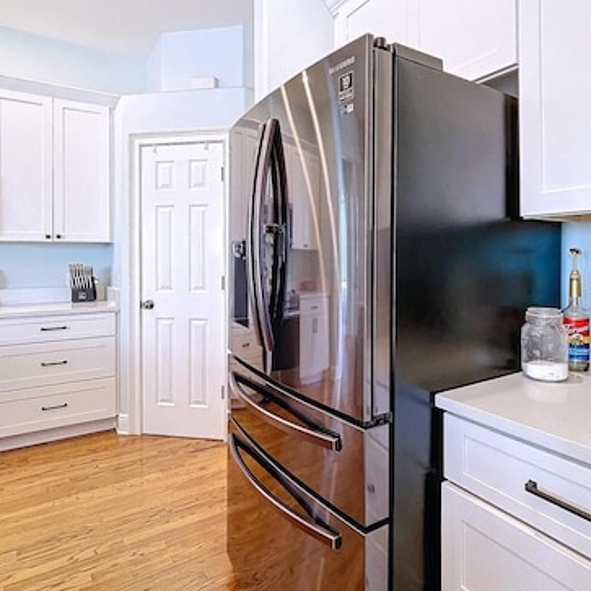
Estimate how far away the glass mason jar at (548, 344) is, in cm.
131.4
